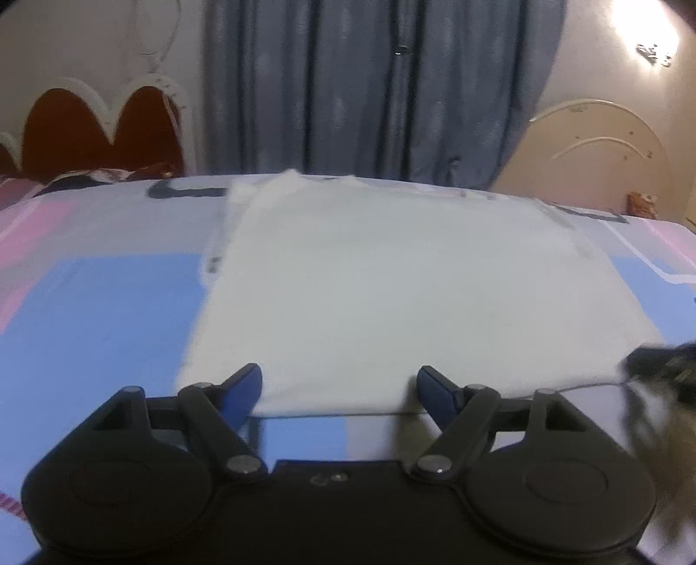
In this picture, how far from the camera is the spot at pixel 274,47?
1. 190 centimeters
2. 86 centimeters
2
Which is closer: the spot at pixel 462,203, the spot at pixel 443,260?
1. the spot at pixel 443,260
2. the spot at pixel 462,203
1
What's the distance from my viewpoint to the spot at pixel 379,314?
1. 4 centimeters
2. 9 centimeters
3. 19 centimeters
3
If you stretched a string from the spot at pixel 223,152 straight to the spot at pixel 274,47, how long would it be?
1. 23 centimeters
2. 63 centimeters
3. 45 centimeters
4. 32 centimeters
3
